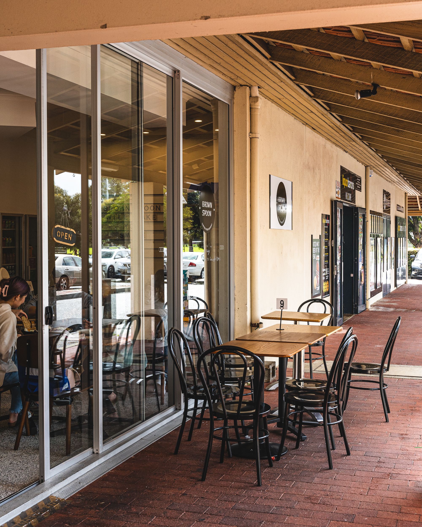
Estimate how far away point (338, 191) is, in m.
11.289
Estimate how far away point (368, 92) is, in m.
6.094
